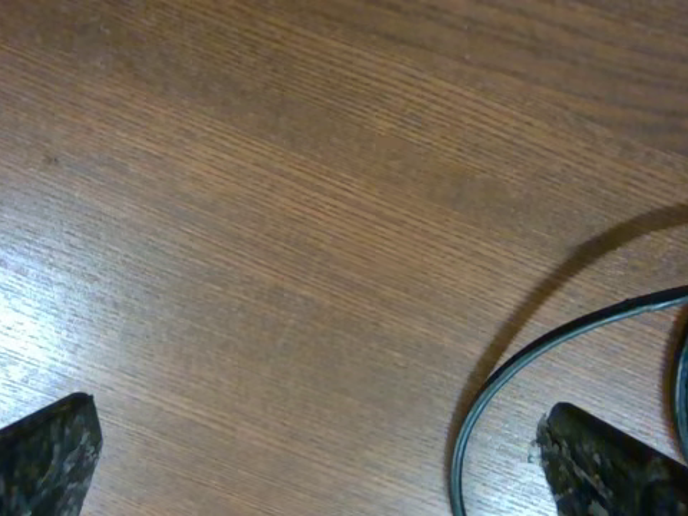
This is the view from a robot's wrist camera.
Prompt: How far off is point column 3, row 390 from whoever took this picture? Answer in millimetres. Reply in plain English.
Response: From where the picture was taken, point column 3, row 390 is about 208 millimetres away.

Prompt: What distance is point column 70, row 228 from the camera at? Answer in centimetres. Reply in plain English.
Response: Point column 70, row 228 has a depth from the camera of 19.6 centimetres.

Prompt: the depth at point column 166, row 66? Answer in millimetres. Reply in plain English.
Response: From where the picture was taken, point column 166, row 66 is about 185 millimetres away.

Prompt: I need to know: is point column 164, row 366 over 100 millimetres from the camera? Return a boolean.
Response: True

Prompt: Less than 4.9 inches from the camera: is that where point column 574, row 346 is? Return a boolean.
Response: False

